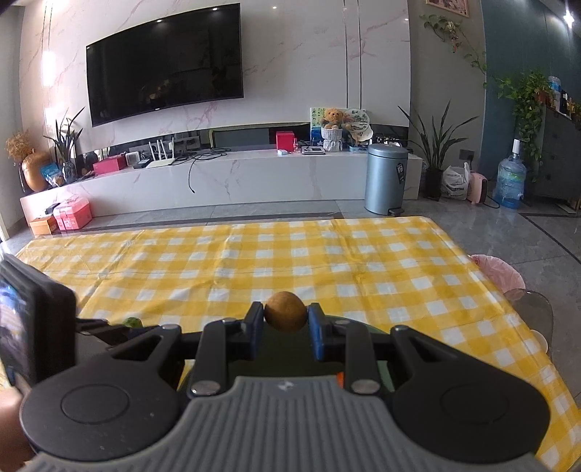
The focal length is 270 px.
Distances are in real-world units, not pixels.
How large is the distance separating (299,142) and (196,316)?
1.673 m

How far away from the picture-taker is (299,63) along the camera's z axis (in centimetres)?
151.9

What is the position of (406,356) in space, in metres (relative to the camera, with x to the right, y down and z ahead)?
(0.035, 0.032, 0.069)

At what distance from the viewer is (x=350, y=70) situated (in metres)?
1.545

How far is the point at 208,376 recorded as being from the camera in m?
0.062

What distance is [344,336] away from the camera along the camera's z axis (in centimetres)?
9.2

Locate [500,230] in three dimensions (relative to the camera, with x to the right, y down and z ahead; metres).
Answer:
(1.401, -0.093, 1.375)

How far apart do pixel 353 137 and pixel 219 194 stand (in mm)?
971

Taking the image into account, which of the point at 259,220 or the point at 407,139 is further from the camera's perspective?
the point at 407,139

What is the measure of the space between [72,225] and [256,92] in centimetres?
162.5

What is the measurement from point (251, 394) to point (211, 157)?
180.2cm

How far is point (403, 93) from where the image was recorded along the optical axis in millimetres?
1616

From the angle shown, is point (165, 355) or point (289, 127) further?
point (289, 127)

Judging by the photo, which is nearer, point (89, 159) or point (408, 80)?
point (408, 80)

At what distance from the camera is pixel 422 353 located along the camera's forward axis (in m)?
0.075

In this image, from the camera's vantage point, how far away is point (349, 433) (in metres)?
0.041

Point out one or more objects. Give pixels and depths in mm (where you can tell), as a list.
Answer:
- water bottle (511, 182)
- grey tile floor (508, 232): 1356 mm
- grey bin (386, 178): 1441 mm
- long white console (218, 178): 1649 mm
- black TV (165, 64): 1390 mm

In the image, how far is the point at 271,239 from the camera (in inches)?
20.40
